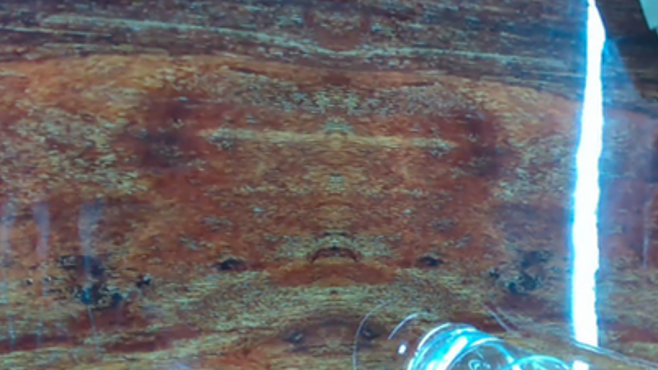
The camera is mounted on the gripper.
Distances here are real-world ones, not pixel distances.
need distance the spot at 450,46 to the spot at 13,120
Round it.
30 cm

is the camera less than 27 cm away from the spot at 450,46
No

Calculate the distance from the spot at 524,0 to the spot at 603,123. Round it.
12 cm

What's the range from the camera to the spot at 13,120? Round it.
49 cm

What's the camera depth reading for the spot at 180,135? Round it.
52 cm

between the spot at 195,290 and the spot at 603,123 which is further from camera
The spot at 603,123

Depth of the spot at 244,189 from the viewer? Round it.
53 cm

